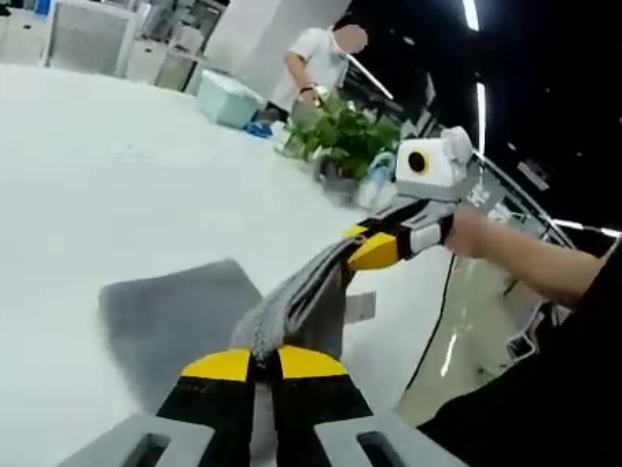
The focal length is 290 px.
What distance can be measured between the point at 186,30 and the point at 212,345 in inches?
144.46

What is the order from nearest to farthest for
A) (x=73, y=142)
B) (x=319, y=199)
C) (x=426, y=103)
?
1. (x=73, y=142)
2. (x=319, y=199)
3. (x=426, y=103)

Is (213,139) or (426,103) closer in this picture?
(213,139)

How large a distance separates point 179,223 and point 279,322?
320 millimetres

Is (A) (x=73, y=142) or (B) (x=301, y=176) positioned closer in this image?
(A) (x=73, y=142)

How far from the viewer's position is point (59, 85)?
18.80 inches

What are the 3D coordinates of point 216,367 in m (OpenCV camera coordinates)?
(-0.030, 0.045, 0.086)

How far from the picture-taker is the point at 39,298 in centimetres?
17.2

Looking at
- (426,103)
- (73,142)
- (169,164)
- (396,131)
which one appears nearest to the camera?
(73,142)

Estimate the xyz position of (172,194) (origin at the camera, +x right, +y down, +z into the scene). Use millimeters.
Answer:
(-226, -63, 435)

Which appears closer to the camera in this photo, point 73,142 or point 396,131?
point 73,142

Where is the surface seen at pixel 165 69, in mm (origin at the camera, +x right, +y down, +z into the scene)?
(-1393, -1611, 2264)

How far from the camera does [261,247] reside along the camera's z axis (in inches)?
18.20

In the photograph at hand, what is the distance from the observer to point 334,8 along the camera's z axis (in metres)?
3.059

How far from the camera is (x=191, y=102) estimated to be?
94.8 cm

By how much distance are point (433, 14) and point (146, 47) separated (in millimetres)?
3163

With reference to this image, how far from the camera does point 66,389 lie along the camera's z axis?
139 mm

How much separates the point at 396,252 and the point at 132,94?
88.5 centimetres

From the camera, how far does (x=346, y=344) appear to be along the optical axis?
38.9cm

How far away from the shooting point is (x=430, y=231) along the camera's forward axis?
253 millimetres

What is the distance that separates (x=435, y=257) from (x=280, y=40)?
3.176 meters

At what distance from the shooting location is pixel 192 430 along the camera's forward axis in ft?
0.171

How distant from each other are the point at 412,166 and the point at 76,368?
0.374 metres
